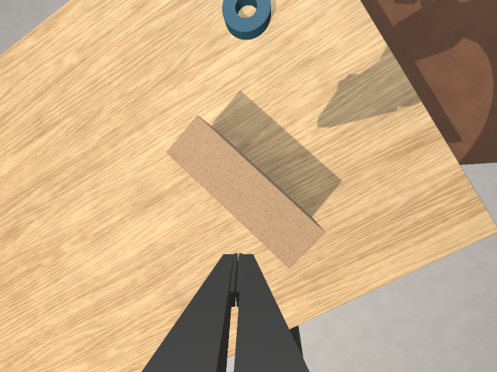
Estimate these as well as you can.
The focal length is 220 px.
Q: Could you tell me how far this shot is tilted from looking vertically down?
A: 8°
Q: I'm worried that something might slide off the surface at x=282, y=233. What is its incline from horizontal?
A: 0°
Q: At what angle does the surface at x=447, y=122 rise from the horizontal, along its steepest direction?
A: 90°
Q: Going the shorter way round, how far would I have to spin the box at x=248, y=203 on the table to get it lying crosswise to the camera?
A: 42°
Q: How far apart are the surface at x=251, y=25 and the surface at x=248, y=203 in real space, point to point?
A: 10.2 inches
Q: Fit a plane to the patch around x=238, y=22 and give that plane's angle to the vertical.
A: 90°
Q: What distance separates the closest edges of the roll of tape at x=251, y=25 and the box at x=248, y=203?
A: 5.7 inches
